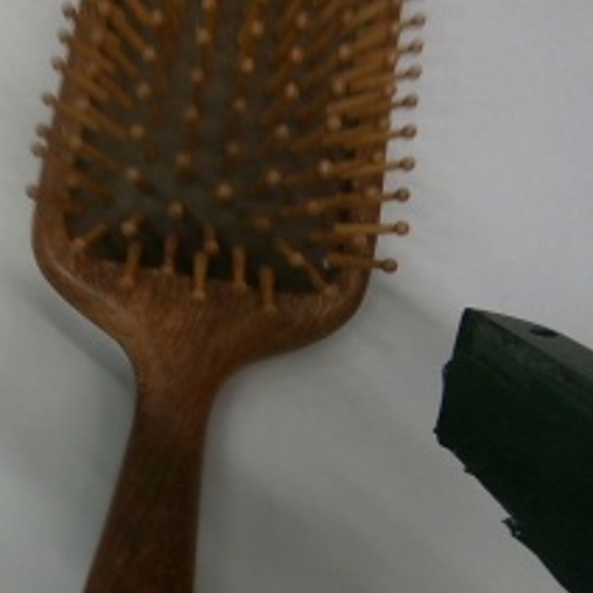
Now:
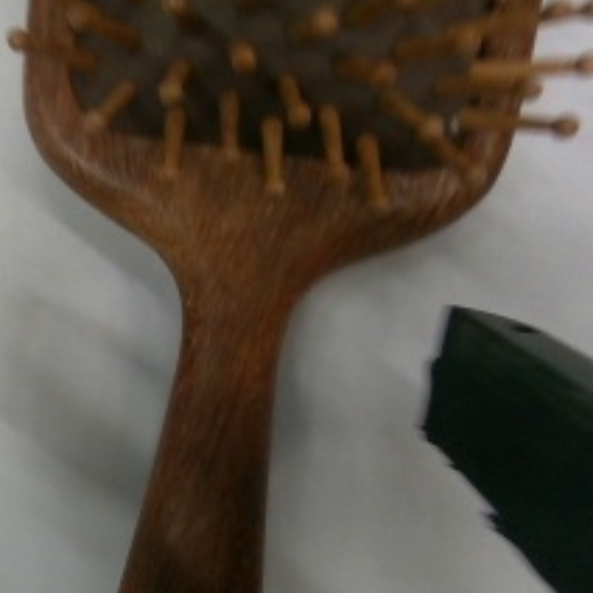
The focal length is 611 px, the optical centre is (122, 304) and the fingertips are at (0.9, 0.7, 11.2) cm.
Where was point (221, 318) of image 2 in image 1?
[163, 392]
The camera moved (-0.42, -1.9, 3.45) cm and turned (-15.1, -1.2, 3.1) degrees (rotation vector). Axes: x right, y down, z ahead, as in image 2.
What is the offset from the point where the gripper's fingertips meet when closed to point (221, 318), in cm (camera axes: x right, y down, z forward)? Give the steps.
Same point in image 1: (163, 392)
Lens distortion: small
With the camera's turn undone = (163, 392) rotated by (15.1, 1.2, -3.1) degrees = (176, 227)
Parallax in y = 227 − 318 = -91 px
Pixels from centre = 227 − 304 = -77 px
Depth = (focal length × move down − pixels from centre × move ahead) ÷ parallax = (611 × (-1.9) − (-77) × 3.45) ÷ (-91) = (-1160.9 − (-265.65)) ÷ (-91) = -895.25 ÷ (-91) = 9.8 cm
Right of the camera = (x − centre x) × depth ÷ focal length = (221 − 122) × 9.8 ÷ 611 = 1.6 cm
Down from the camera = (y − centre y) × depth ÷ focal length = (318 − 304) × 9.8 ÷ 611 = 0.2 cm
Offset = (right, down, depth) − fingertips = (1.6, 0.2, 9.8) − (0.9, 0.7, 11.2) = (0.7, -0.5, -1.4) cm
Would the fingertips close on that exact spot? yes
